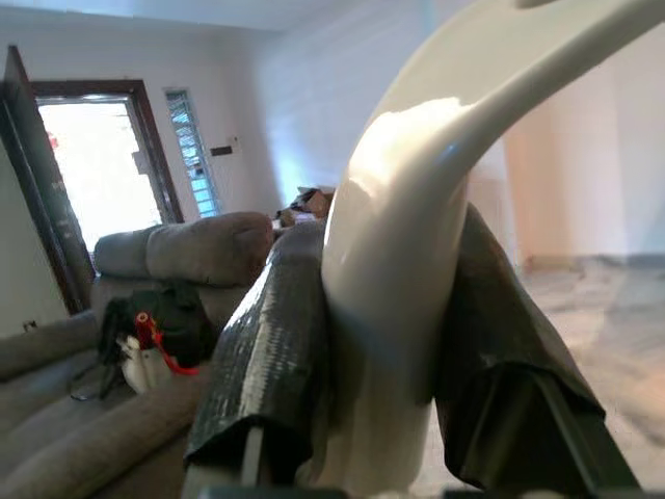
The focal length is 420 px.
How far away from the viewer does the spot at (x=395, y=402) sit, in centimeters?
7.1
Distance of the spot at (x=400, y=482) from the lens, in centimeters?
8.9
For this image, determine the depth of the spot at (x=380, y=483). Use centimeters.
8.7
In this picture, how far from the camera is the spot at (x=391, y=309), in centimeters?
6.1
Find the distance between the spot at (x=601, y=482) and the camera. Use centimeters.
7.7
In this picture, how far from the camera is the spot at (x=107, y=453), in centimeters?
86.0
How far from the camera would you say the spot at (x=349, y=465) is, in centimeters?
8.2
